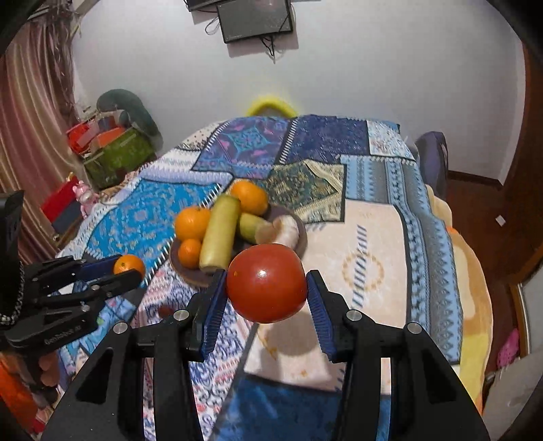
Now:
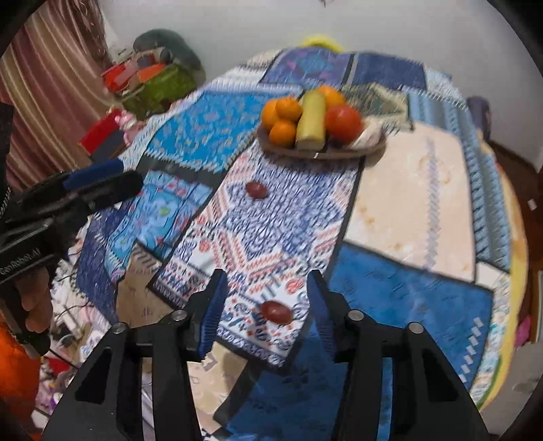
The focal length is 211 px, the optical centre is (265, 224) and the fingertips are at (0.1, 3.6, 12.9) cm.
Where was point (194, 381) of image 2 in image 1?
out of view
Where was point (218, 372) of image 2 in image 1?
out of view
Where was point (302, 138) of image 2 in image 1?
[204, 266]
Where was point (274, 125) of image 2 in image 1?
[182, 244]
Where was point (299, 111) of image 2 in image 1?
[205, 227]
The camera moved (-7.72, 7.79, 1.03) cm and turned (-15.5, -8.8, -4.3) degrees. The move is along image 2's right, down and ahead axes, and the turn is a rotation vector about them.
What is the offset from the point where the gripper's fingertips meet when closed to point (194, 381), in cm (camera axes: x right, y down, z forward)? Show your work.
In image 1: out of view, so can't triangulate
Depth ≈ 14.3 cm
Right of the camera ≈ -6.4 cm
Down from the camera ≈ 14.2 cm
From the fingertips = (right, down, depth) - fingertips = (-6.4, 14.2, 14.3) - (0.1, 3.6, 12.9) = (-6.5, 10.6, 1.4) cm
Between the fingers? no
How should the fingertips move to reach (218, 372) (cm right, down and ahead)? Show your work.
In image 1: out of view, so can't triangulate
Depth ≈ 14.6 cm
Right of the camera ≈ -4.1 cm
Down from the camera ≈ 12.8 cm
From the fingertips = (right, down, depth) - fingertips = (-4.1, 12.8, 14.6) - (0.1, 3.6, 12.9) = (-4.2, 9.2, 1.7) cm
Between the fingers? no
